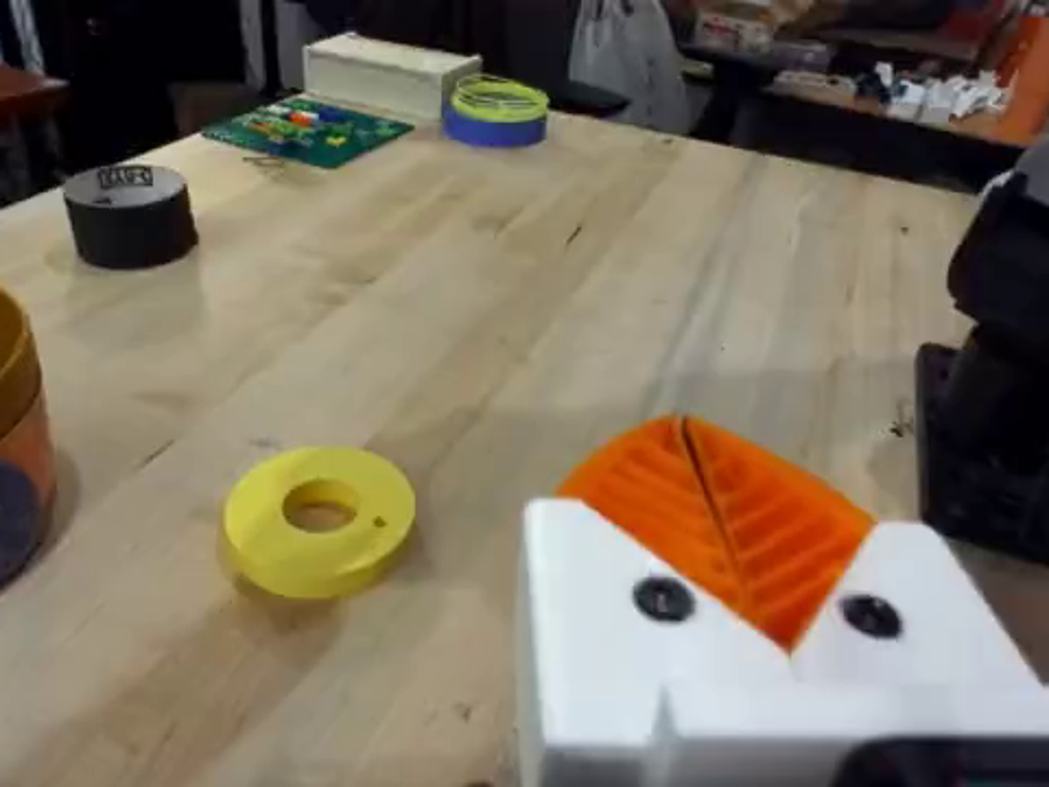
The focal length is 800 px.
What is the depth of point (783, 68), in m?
1.75
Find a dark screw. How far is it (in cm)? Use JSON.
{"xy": [661, 593], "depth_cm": 11.7}
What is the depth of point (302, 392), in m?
0.47
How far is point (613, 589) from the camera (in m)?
0.12
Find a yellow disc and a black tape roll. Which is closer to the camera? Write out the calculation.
Yellow disc: at (302, 565), depth: about 34.5 cm
Black tape roll: at (127, 200), depth: about 57.2 cm
Compare the depths: 34.5 < 57.2
Closer to the camera: yellow disc
